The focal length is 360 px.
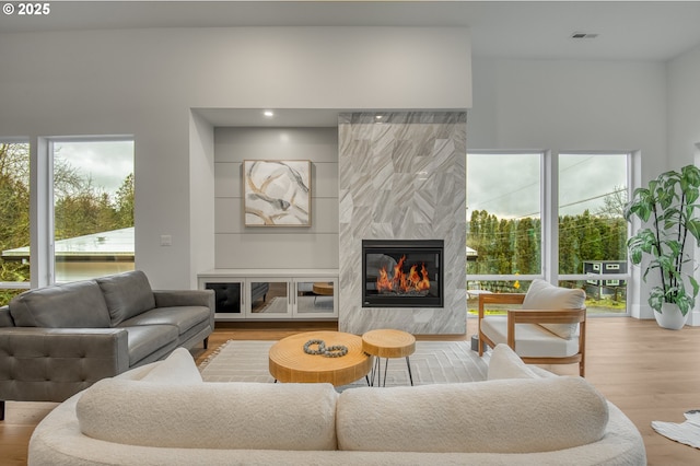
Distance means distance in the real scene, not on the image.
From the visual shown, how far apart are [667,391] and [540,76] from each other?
389 cm

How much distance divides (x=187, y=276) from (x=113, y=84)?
235 centimetres

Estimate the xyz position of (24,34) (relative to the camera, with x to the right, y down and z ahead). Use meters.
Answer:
(-3.74, -2.28, 4.09)

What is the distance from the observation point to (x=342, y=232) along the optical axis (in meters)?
4.18

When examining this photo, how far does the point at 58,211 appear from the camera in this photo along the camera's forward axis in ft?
14.3

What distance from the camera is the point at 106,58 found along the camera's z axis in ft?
13.3

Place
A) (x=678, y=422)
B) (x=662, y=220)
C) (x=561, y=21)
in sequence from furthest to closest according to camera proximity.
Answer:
(x=662, y=220), (x=561, y=21), (x=678, y=422)

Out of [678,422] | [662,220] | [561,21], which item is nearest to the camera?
[678,422]

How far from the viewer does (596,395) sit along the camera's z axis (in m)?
0.92

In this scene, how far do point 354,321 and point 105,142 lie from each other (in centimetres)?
376

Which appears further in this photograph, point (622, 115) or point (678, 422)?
point (622, 115)

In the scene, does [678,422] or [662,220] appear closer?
[678,422]

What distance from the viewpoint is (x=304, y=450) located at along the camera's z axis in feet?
2.89

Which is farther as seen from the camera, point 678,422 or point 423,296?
point 423,296

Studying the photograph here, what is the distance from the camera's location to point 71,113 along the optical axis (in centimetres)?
412

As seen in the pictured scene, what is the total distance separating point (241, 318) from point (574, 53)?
5.40m

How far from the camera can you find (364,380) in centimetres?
289

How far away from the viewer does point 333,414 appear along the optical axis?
912mm

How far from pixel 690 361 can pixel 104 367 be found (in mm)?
4913

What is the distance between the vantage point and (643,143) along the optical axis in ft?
15.8

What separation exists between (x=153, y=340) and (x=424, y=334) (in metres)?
2.81

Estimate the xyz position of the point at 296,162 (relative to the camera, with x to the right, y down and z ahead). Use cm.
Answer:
(-70, -93, 470)

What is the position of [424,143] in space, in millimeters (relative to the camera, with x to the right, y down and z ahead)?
(874, -1040, 4145)
